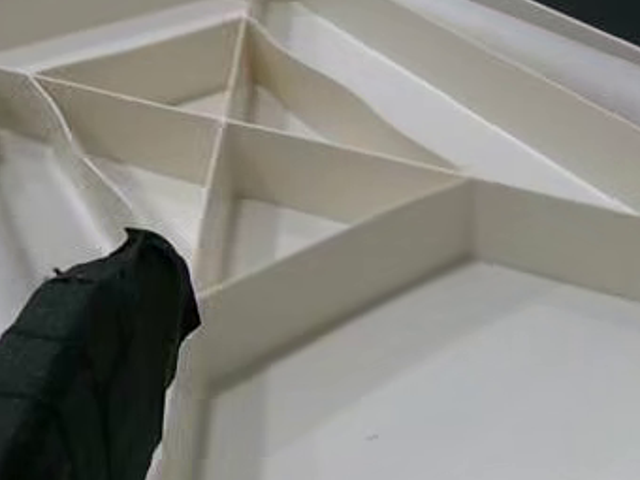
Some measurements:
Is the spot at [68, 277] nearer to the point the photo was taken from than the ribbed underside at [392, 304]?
yes
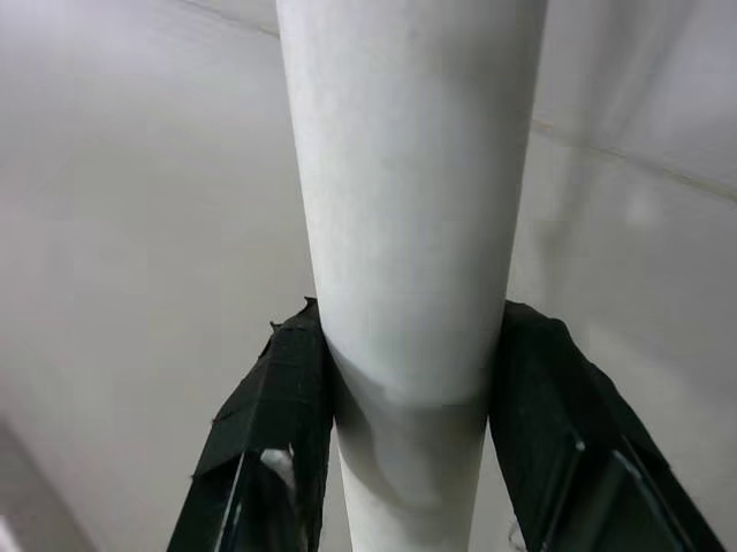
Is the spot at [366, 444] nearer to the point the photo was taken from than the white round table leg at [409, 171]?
no
